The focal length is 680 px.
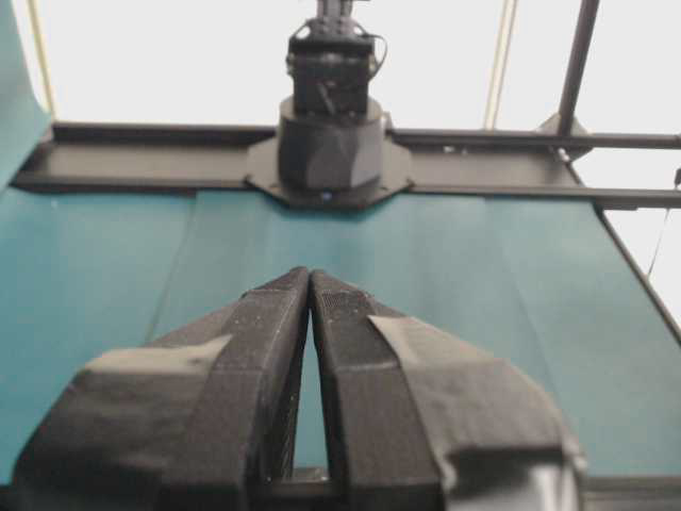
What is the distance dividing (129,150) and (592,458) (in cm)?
62.0

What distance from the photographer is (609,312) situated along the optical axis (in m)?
0.562

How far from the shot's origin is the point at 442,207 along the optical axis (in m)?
0.713

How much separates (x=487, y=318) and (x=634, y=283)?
0.152 meters

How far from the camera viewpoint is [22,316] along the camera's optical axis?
540mm

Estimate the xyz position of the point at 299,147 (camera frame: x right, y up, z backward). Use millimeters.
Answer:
(-30, 107, -700)

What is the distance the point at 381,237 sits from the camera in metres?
0.657

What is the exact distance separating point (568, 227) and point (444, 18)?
60.4 centimetres

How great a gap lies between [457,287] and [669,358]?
0.173 metres

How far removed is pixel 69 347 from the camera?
1.673 feet

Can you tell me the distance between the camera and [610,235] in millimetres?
670

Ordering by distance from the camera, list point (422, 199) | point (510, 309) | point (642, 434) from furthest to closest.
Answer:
point (422, 199) > point (510, 309) > point (642, 434)

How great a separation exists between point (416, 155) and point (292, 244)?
0.253m

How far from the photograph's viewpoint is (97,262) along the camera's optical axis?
24.05 inches

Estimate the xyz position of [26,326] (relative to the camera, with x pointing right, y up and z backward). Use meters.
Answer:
(-0.238, -0.059, -0.531)

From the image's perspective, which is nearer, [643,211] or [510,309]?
[510,309]

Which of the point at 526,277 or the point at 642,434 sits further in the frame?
the point at 526,277

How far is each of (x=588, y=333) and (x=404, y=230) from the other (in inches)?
8.11

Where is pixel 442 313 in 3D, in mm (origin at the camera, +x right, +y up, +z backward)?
(93, -51, -554)

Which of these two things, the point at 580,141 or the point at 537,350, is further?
the point at 580,141

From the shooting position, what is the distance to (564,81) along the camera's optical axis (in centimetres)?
83.4

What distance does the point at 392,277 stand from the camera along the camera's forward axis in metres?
0.599

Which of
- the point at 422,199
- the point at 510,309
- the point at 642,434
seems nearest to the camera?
the point at 642,434
